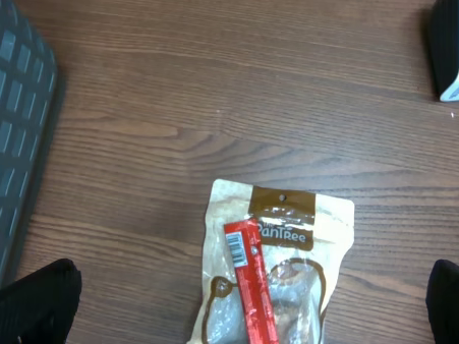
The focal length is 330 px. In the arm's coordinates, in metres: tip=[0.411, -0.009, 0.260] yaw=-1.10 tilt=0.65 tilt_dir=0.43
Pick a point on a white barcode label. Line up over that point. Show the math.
White barcode label: at (233, 237)
Going straight down, the gripper lands at: (240, 243)
Error right in the picture: about -0.008 m
Error up in the picture: about 0.005 m
Picture right, in the arm's axes = (cos(yaw), sin(yaw)) = (cos(-1.10), sin(-1.10)) = (0.454, -0.891)
Picture up, in the arm's axes = (-sin(yaw), cos(yaw)) = (0.891, 0.454)
Move = error right * picture right + error up * picture up = -0.008 * (0.454, -0.891) + 0.005 * (0.891, 0.454) = (0.001, 0.009) m
Goal = tip + move = (0.411, -0.009) + (0.001, 0.009) = (0.412, 0.000) m
Length of the move = sqrt(0.001^2 + 0.009^2) = 0.009 m
Lined up already (within 0.02 m)? 0.009 < 0.02, so yes
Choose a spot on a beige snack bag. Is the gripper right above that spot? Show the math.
Beige snack bag: at (305, 220)
Going straight down, the gripper lands at: (240, 243)
Error right in the picture: about 0.068 m
Error up in the picture: about 0.023 m
Picture right, in the arm's axes = (cos(yaw), sin(yaw)) = (cos(-1.10), sin(-1.10)) = (0.454, -0.891)
Picture up, in the arm's axes = (-sin(yaw), cos(yaw)) = (0.891, 0.454)
Move = error right * picture right + error up * picture up = 0.068 * (0.454, -0.891) + 0.023 * (0.891, 0.454) = (0.051, -0.050) m
Goal = tip + move = (0.411, -0.009) + (0.051, -0.050) = (0.462, -0.059) m
Length of the move = sqrt(0.051^2 + (-0.050)^2) = 0.071 m
Lined up (within 0.02 m)? 0.071 >= 0.02, so no
